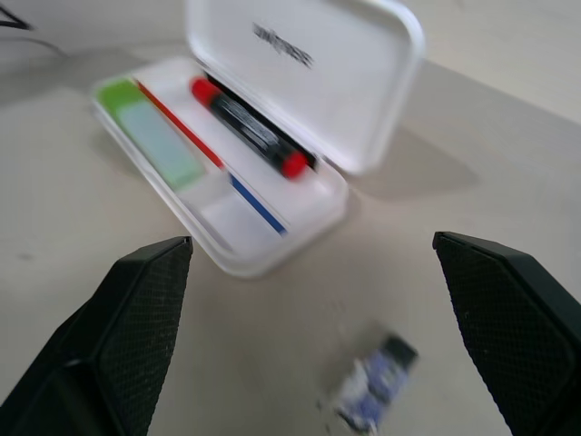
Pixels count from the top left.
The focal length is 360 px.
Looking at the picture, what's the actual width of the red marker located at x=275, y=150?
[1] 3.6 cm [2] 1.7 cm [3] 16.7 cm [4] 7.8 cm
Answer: 2
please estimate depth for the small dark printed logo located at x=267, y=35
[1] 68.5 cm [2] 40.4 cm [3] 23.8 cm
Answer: 3
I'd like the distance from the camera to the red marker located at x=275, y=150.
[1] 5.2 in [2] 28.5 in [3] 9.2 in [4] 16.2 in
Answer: 3
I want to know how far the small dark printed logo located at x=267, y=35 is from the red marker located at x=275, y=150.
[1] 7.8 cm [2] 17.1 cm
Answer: 1
